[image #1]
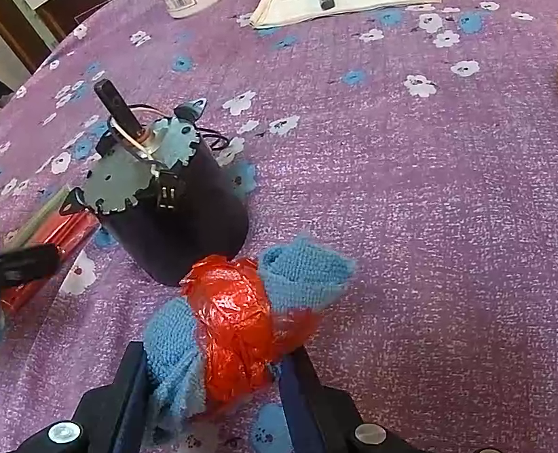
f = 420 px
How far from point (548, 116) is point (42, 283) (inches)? From point (42, 283) to point (548, 116) it is 11.7 inches.
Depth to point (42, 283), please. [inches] The depth of point (42, 283) is 8.6 inches.
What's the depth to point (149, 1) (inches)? The distance from the camera to point (149, 1) is 21.7 inches.
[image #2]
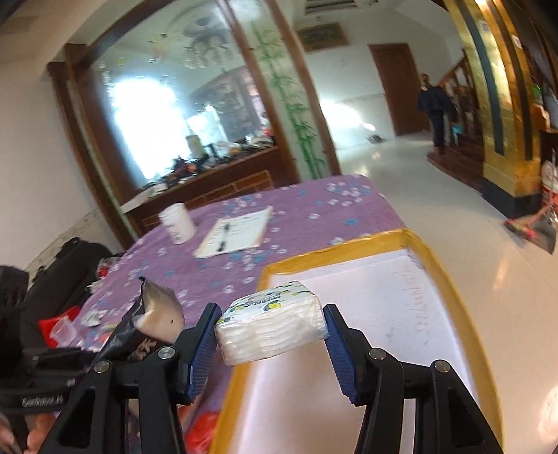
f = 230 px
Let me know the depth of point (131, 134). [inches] From the look of it, point (131, 134) is 57.0 inches from the camera.
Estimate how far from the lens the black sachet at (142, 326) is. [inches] Measured from the camera, the black sachet at (142, 326) is 5.3 inches away.
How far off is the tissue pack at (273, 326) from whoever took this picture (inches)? The camera sees the tissue pack at (273, 326) at a depth of 3.9 inches.
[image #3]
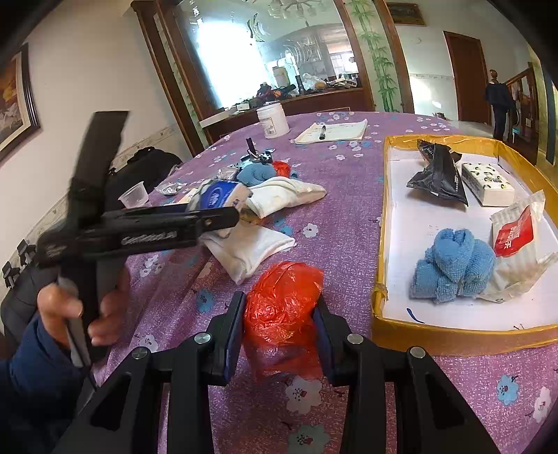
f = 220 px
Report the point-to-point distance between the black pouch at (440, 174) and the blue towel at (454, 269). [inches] In the real scene, the black pouch at (440, 174) and the blue towel at (454, 269) are separated by 6.0 inches, point to point.
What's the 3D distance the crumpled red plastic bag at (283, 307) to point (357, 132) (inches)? The vector from the crumpled red plastic bag at (283, 307) to point (357, 132) has a length of 19.6 inches.
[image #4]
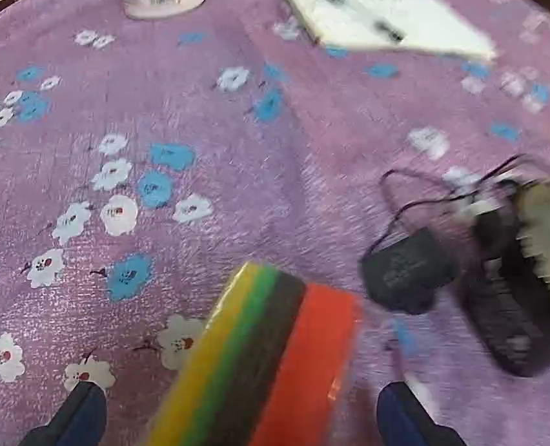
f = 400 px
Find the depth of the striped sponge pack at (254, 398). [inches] The striped sponge pack at (254, 398) sits 4.4 inches from the camera.
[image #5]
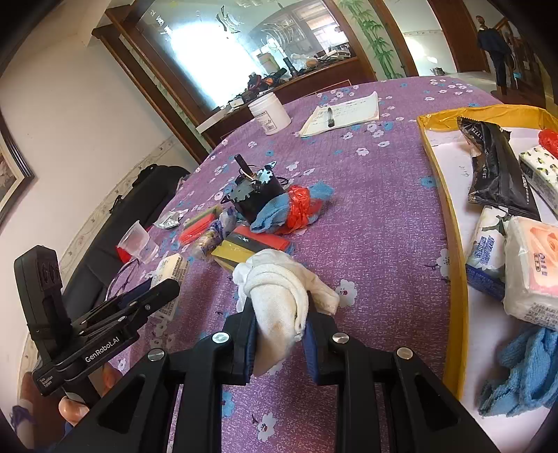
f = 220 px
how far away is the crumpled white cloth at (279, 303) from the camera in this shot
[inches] The distance from the camera to the crumpled white cloth at (279, 303) comes out to 3.7 inches.
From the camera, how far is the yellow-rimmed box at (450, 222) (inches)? From where the picture was taken, the yellow-rimmed box at (450, 222) is about 3.9 inches away.
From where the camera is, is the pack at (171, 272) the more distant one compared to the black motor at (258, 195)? no
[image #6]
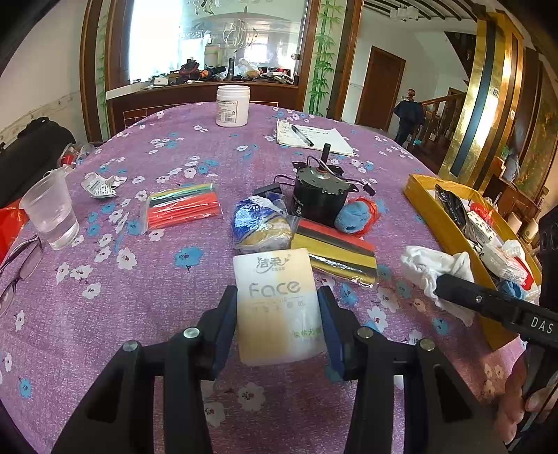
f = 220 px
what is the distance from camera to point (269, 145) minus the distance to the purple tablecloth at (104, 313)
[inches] The depth of point (269, 145) exceeds that of the purple tablecloth at (104, 313) by 11.2 inches.
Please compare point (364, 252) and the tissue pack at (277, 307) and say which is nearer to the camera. Between point (364, 252) and the tissue pack at (277, 307), the one more in the foreground is the tissue pack at (277, 307).
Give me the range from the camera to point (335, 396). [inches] Point (335, 396) has a depth from the camera of 4.3 inches.
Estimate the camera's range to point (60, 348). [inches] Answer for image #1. The estimated depth of point (60, 348) from the camera is 7.1 inches.
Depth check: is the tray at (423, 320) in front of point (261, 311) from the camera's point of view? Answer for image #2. no
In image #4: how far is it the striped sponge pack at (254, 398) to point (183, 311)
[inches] Straight-line distance, the striped sponge pack at (254, 398) to point (183, 311): 2.0 inches.
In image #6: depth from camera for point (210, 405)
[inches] Point (210, 405) is at a depth of 3.9 inches.
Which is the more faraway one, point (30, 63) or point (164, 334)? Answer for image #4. Out of point (30, 63) and point (164, 334), the one further from the camera is point (30, 63).
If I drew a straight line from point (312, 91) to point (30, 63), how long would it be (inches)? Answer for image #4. A string stretched from point (312, 91) to point (30, 63) would measure 10.8 inches.
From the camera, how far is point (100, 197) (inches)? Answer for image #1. The z-distance from the camera to point (100, 197) is 6.2 inches.
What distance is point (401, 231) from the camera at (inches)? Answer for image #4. Seen from the camera, point (401, 231) lies at a depth of 6.8 inches.
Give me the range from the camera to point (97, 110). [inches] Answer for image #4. Measured from the camera, point (97, 110) is 9.6 inches away.
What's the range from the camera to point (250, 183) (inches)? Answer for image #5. The estimated depth of point (250, 183) from the camera is 9.1 inches.
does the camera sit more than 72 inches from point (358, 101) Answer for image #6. yes
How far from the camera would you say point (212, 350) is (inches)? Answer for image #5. The scene depth at point (212, 350) is 2.7 inches.
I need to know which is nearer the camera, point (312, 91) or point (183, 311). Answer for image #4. Between point (312, 91) and point (183, 311), the one closer to the camera is point (183, 311).
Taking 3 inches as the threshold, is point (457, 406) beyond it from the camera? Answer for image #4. yes
